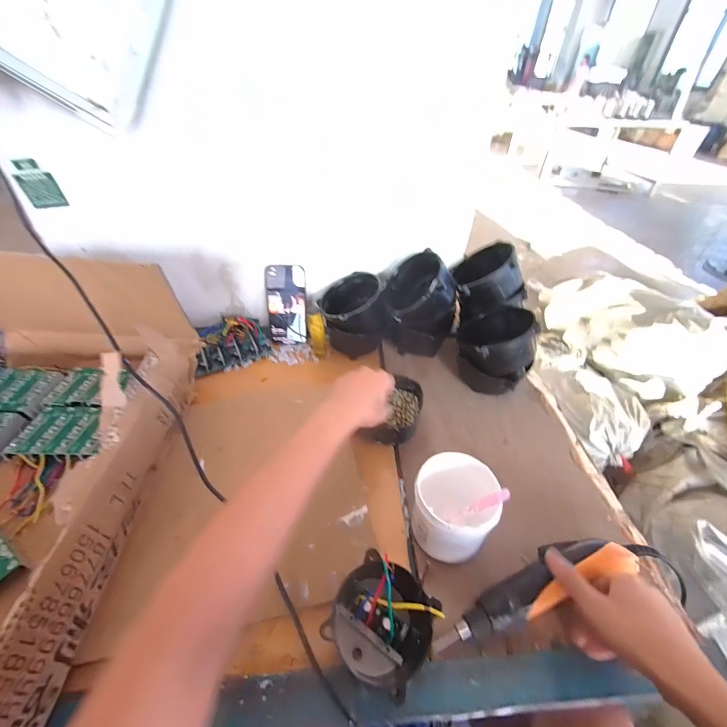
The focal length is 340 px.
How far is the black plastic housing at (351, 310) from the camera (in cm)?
68.9
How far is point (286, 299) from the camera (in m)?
0.70
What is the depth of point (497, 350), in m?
0.56
